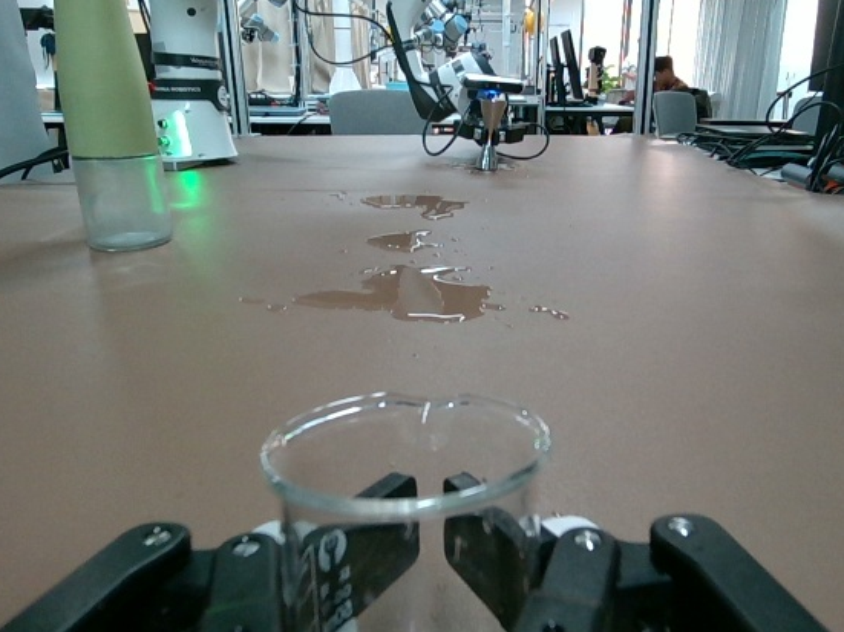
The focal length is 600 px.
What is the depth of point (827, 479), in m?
0.234
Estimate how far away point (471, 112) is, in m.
1.031
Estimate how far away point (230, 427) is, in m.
0.269
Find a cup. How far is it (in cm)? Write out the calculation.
Location: (411, 525)
Endpoints: (282, 513), (533, 513)
Apparent size = 533 - 282 = 251 px
Physical size ≈ 4.8 cm
Depth = focal length * physical size / apparent size = 600 * 4.8 / 251 = 11.5 cm
